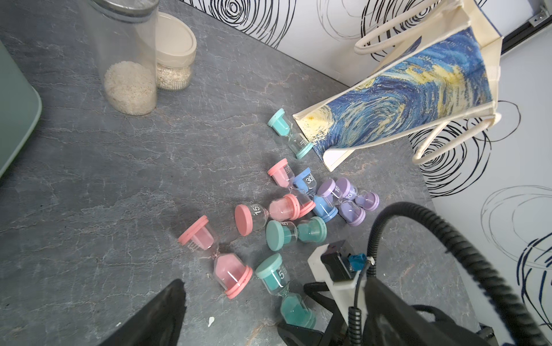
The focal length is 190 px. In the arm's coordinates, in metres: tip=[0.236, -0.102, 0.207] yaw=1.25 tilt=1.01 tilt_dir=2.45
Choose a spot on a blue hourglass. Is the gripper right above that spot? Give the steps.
Blue hourglass: pixel (313, 192)
Going straight down, the gripper lands at: (197, 277)
Offset right in the image ≈ 0.202 m
Offset up in the image ≈ 0.145 m
Image right, in the arm's axes = (cos(yaw), sin(yaw)) = (cos(1.25), sin(1.25)) = (0.315, 0.949)
Image up, in the arm's axes = (-sin(yaw), cos(yaw)) = (-0.949, 0.315)
Move = offset right × image right + offset up × image up = 0.202 × (0.315, 0.949) + 0.145 × (-0.949, 0.315) = (-0.074, 0.237) m
New position = tip + move = (0.236, -0.102) + (-0.074, 0.237) = (0.162, 0.135) m
Distance to move = √((-0.074)² + 0.237²) = 0.248 m
Lined up (within 0.02 m)? 0.248 ≥ 0.02, so no
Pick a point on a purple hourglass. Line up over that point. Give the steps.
Purple hourglass: pixel (342, 202)
Going straight down, the gripper lands at: (197, 277)
Offset right in the image ≈ 0.270 m
Offset up in the image ≈ 0.133 m
Image right, in the arm's axes = (cos(yaw), sin(yaw)) = (cos(1.25), sin(1.25)) = (0.315, 0.949)
Image up, in the arm's axes = (-sin(yaw), cos(yaw)) = (-0.949, 0.315)
Move = offset right × image right + offset up × image up = 0.270 × (0.315, 0.949) + 0.133 × (-0.949, 0.315) = (-0.041, 0.298) m
New position = tip + move = (0.236, -0.102) + (-0.041, 0.298) = (0.195, 0.196) m
Distance to move = √((-0.041)² + 0.298²) = 0.301 m
Already lined up (within 0.02 m)? 0.301 ≥ 0.02, so no
